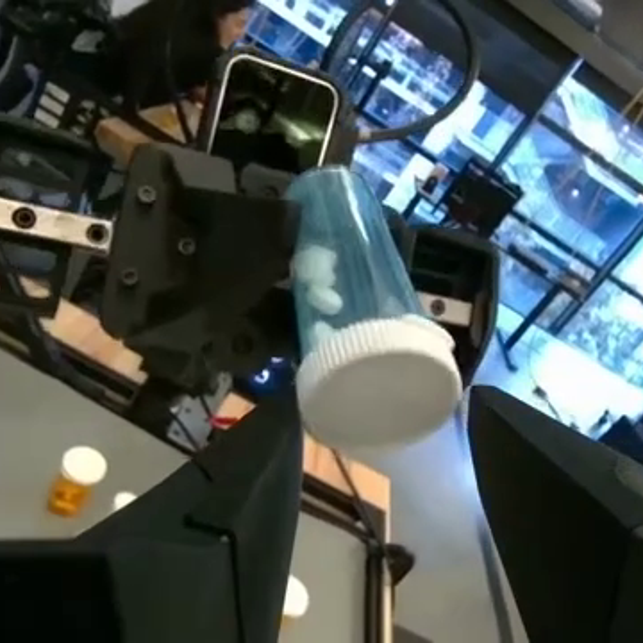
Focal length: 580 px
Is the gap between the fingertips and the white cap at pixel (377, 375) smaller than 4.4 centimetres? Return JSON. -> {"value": true}
